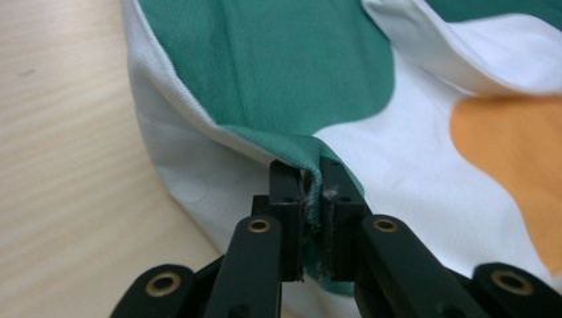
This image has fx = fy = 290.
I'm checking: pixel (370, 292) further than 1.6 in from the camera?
yes
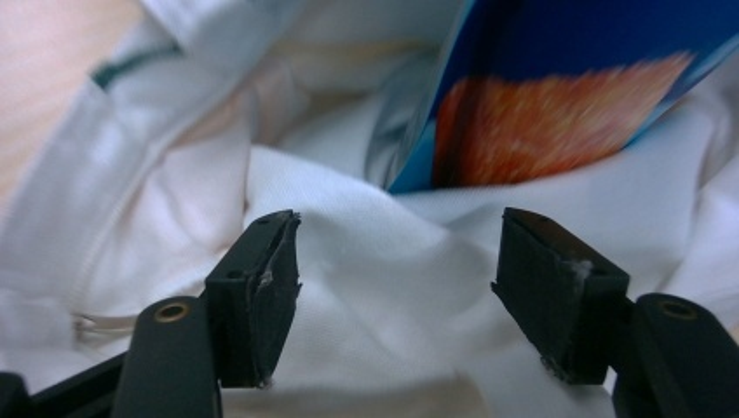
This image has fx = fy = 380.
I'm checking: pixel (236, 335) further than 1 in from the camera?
yes
